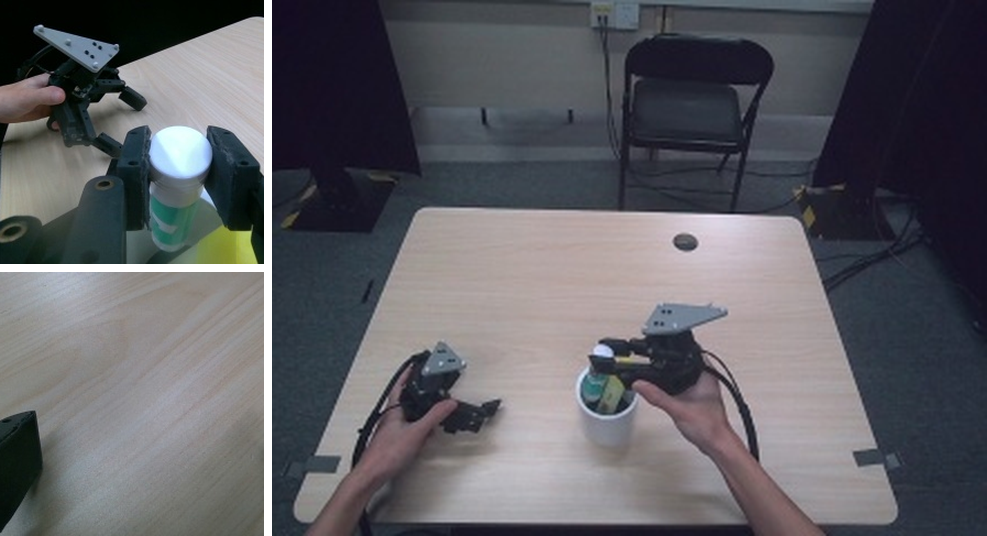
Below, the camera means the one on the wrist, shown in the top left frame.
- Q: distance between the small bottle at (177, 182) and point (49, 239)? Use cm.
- 4.6 cm
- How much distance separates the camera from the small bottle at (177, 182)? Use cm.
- 8.7 cm
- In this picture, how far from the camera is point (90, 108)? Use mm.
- 415 mm
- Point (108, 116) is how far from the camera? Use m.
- 0.388 m
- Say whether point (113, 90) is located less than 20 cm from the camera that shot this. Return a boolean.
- false
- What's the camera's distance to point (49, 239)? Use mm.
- 60 mm
